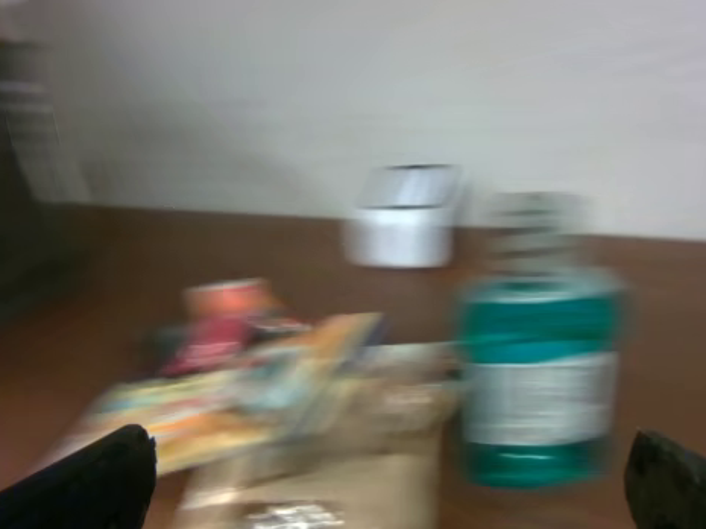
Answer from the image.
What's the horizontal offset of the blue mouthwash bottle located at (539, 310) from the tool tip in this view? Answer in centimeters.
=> right: 7.1 cm
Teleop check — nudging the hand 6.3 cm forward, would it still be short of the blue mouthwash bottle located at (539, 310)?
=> yes
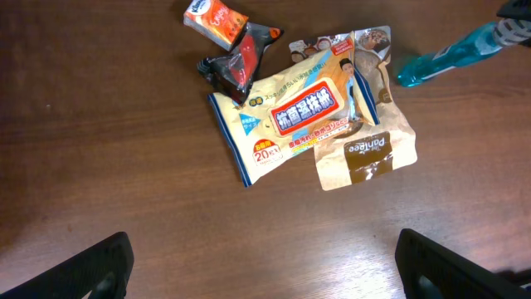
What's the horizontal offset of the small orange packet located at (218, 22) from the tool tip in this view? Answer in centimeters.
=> left: 6.3 cm
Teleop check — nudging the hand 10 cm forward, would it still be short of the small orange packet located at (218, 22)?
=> yes
